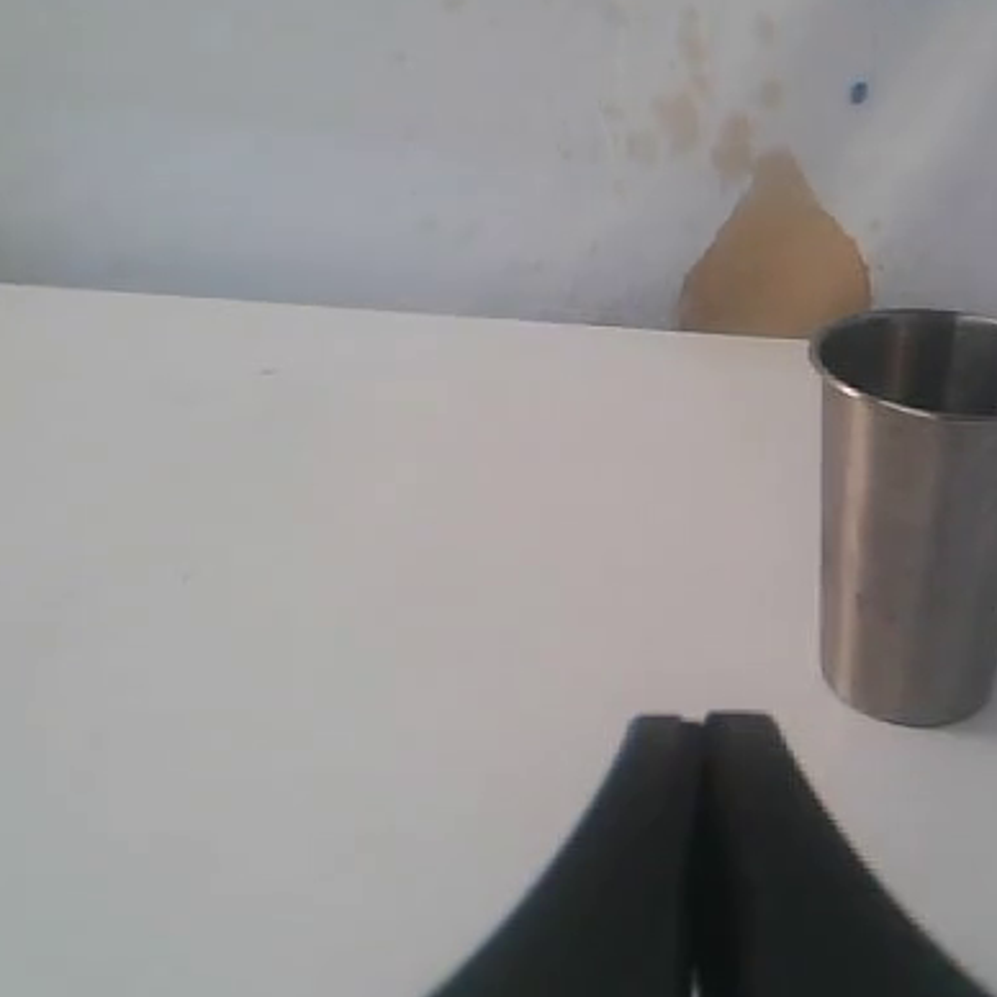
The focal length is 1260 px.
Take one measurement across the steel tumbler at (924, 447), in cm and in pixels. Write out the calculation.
Actual size ≈ 13.7 cm
Edges: (840, 698), (970, 313)
Apparent size = √((970 - 840)² + (698 - 313)²) = 406 px
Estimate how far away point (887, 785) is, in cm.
38.8
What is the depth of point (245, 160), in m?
0.721
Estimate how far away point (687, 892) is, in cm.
8.8
